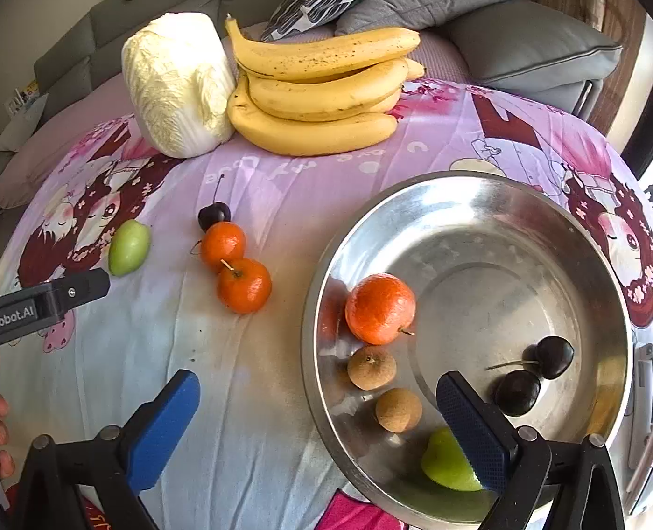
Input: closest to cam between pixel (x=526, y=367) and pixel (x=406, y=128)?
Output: Pixel (x=526, y=367)
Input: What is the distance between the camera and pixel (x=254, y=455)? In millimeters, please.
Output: Approx. 138 mm
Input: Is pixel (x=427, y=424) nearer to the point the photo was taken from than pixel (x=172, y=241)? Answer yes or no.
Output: Yes
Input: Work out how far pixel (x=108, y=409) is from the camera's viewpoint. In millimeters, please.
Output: Approx. 156 mm
